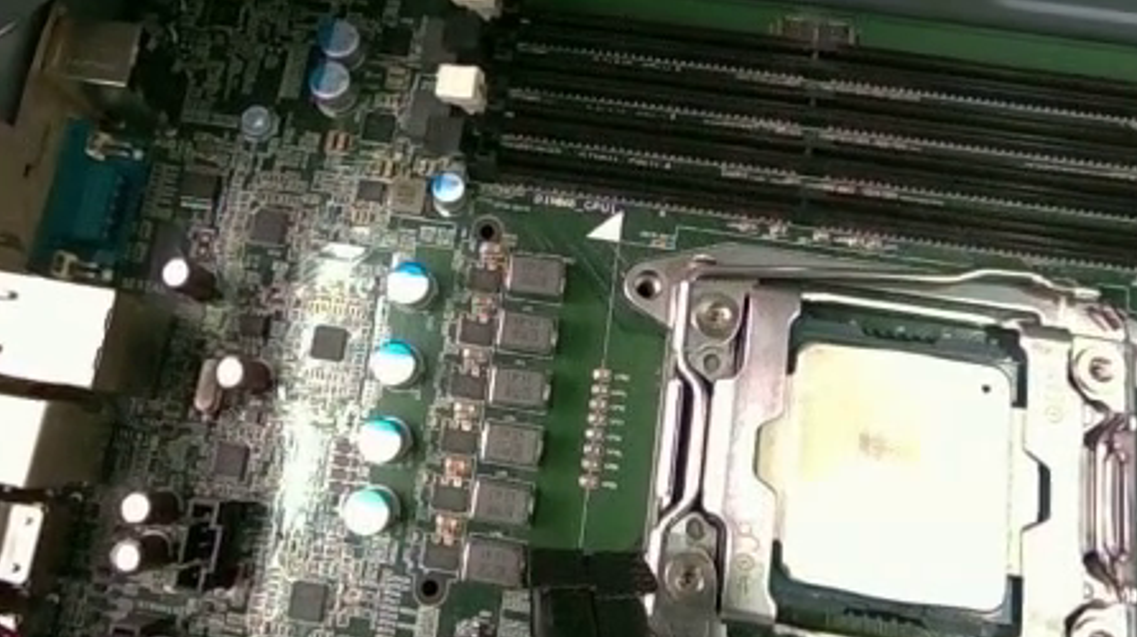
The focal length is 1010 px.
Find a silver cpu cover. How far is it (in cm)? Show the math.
Pixel: (901, 467)
Edges: (659, 462), (1134, 507)
Apparent size = sqrt((1134 - 659)^2 + (507 - 462)^2) = 477 px
Actual size ≈ 8.2 cm
Distance from the camera = focal length * actual size / apparent size = 1010 * 8.2 / 477 = 17.4 cm
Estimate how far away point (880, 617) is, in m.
0.173
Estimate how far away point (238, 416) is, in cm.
19.0
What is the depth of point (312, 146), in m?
0.204
